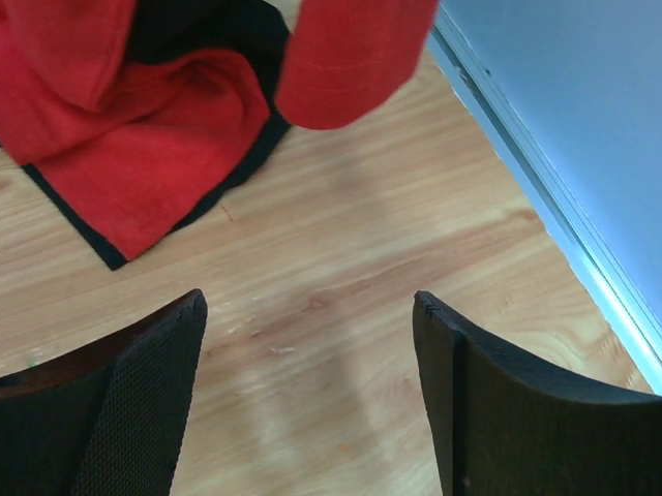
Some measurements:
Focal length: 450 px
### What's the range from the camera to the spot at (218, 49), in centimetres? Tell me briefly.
The range from the camera to the spot at (218, 49) is 21 cm.

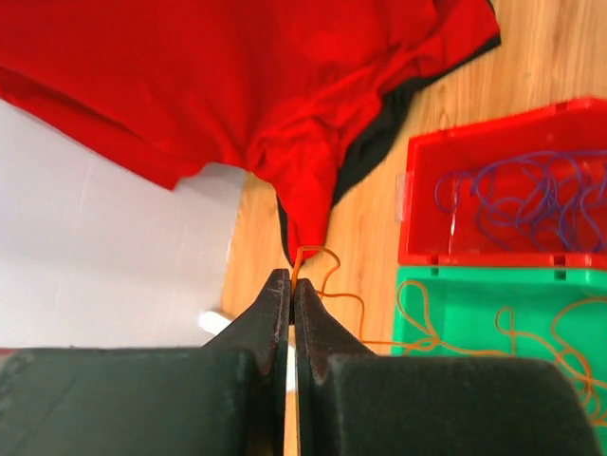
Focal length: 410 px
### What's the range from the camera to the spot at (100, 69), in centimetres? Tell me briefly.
The range from the camera to the spot at (100, 69) is 44 cm.

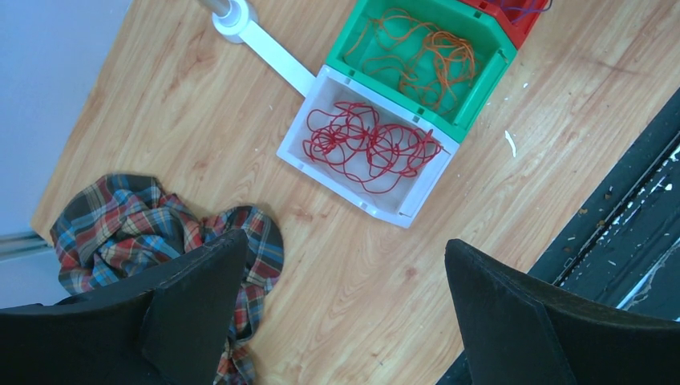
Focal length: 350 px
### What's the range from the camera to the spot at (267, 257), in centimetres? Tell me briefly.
The range from the camera to the spot at (267, 257) is 50 cm.

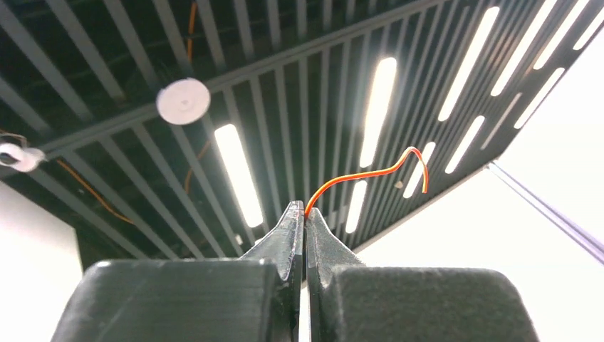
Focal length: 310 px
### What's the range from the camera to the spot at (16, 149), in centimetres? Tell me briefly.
The range from the camera to the spot at (16, 149) is 104 cm.

